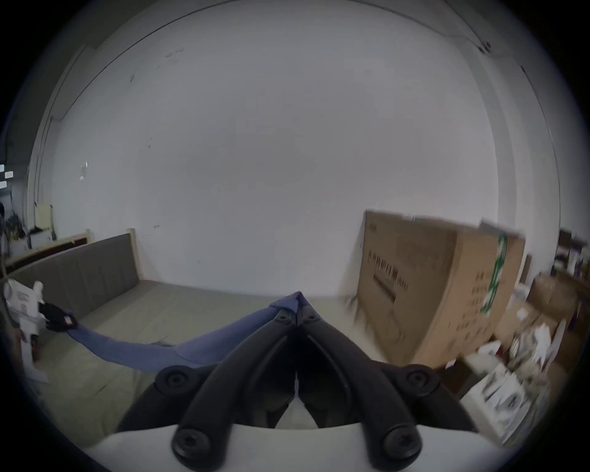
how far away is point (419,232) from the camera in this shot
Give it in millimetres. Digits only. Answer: 401
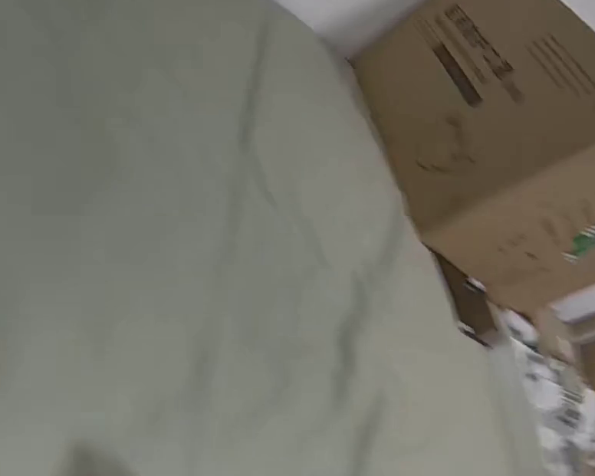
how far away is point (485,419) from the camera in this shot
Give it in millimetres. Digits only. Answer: 699
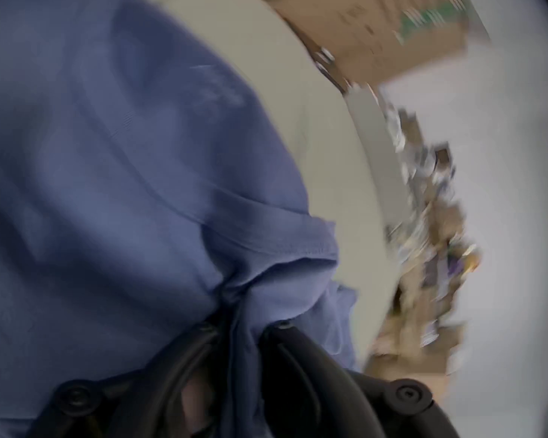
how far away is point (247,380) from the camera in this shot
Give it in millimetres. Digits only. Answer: 74
